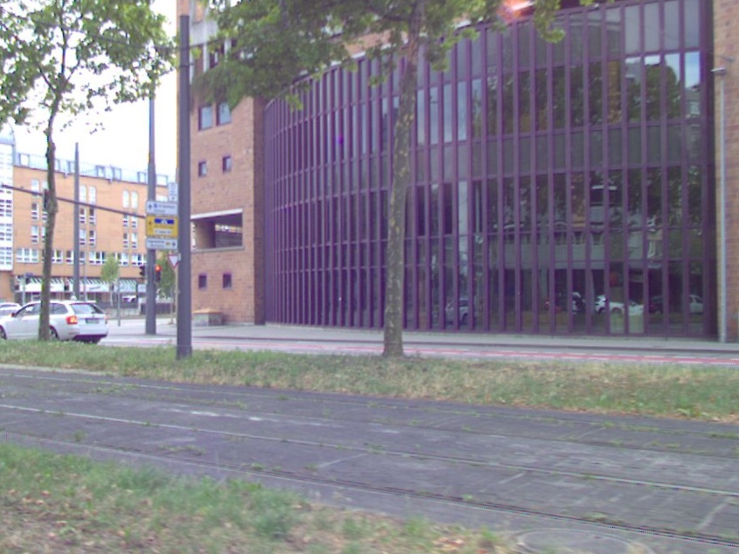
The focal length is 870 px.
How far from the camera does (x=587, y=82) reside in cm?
3291

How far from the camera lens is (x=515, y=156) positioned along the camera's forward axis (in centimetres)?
3379

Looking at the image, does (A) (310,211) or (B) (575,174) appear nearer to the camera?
(B) (575,174)

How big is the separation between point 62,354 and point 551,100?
21.0 m

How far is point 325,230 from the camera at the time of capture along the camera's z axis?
40.0 m

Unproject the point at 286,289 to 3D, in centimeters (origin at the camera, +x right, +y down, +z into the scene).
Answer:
(-422, 64, 4357)

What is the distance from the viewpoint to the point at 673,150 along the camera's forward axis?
32172mm

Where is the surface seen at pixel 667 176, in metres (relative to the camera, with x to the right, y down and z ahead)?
(11.69, -3.93, 37.65)

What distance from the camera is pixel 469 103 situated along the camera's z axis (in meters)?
34.8

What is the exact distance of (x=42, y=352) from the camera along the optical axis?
1996cm

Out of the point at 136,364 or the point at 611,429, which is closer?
the point at 611,429

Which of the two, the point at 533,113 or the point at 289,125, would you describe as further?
the point at 289,125

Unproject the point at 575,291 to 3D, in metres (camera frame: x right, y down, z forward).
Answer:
(7.19, 0.50, 33.05)

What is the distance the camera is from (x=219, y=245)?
56.9m

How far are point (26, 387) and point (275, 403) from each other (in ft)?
16.3

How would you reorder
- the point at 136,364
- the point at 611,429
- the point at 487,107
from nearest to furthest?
the point at 611,429 < the point at 136,364 < the point at 487,107

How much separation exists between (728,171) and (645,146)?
2743 millimetres

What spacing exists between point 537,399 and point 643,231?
2405 centimetres

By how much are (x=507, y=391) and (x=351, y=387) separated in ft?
7.60

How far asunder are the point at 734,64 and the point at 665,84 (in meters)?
2.18

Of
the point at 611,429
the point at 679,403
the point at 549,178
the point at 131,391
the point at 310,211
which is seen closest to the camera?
the point at 611,429

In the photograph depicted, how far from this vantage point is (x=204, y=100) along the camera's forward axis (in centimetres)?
5087

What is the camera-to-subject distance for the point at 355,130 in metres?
38.1
